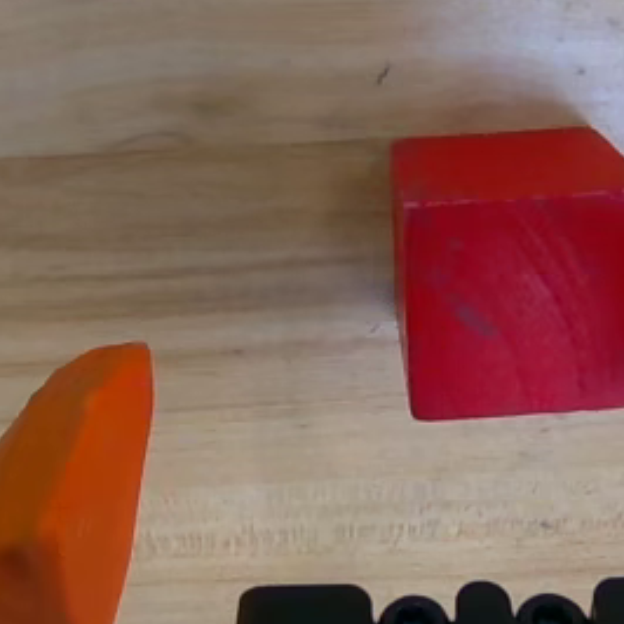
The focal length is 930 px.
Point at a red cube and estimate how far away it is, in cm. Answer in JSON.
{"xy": [521, 270], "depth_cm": 14.6}
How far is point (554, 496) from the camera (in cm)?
21.7
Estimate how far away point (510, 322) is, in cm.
15.0
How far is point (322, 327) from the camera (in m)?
0.197
